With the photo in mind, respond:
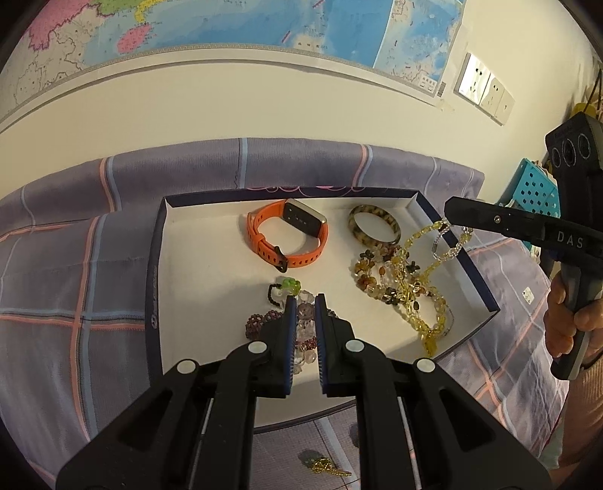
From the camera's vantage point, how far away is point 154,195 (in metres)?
0.222

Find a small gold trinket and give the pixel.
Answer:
(326,467)

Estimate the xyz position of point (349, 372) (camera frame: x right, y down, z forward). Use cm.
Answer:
(1.6, 4.4, 6.9)

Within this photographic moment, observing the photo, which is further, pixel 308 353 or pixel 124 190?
pixel 124 190

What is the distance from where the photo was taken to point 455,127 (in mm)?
331

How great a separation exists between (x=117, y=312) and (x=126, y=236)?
0.246 feet

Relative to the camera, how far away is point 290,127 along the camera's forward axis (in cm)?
25.7

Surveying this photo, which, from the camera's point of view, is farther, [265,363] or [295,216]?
[295,216]

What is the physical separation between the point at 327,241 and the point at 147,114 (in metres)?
0.237

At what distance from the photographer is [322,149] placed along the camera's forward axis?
276 mm

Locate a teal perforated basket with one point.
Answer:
(534,192)

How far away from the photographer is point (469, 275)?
0.685 feet

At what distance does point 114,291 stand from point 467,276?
1.127 ft

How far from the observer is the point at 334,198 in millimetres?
238

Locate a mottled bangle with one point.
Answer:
[374,226]

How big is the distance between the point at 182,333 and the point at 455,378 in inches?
8.90

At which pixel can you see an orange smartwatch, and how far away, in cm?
(286,235), 21.1 cm

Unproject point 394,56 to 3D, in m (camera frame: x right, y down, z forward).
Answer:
(0.118, -0.241, 0.209)

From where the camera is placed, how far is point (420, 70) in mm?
231

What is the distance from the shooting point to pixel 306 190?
22.3cm

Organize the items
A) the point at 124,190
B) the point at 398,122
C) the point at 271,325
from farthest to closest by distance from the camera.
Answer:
1. the point at 398,122
2. the point at 124,190
3. the point at 271,325

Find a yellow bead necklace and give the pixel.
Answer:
[422, 279]
